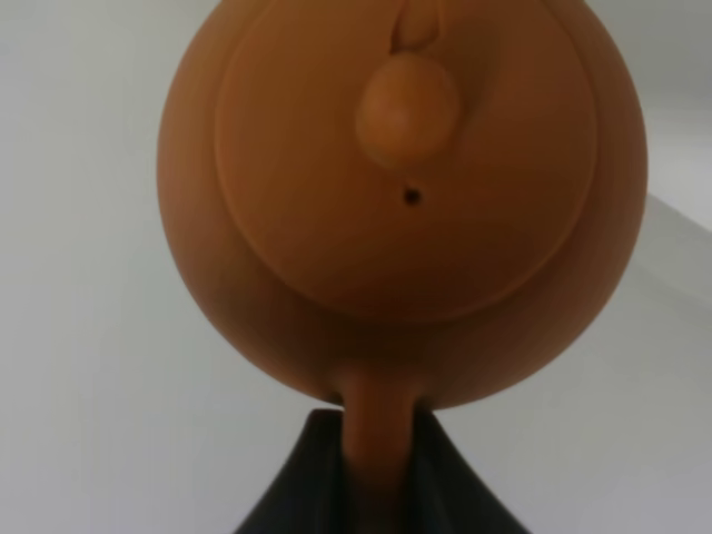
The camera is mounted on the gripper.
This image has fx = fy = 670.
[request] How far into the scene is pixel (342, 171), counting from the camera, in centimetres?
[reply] That's 9.3 cm.
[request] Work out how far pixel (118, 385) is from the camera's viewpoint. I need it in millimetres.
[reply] Pixel (118, 385) sits about 367 mm away.
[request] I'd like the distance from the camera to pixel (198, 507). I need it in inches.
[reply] Roughly 14.3 in from the viewpoint.
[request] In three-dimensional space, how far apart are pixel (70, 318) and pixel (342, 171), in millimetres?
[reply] About 320 mm apart.
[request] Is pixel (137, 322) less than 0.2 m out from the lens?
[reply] no
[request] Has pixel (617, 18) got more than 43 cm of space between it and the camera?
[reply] no
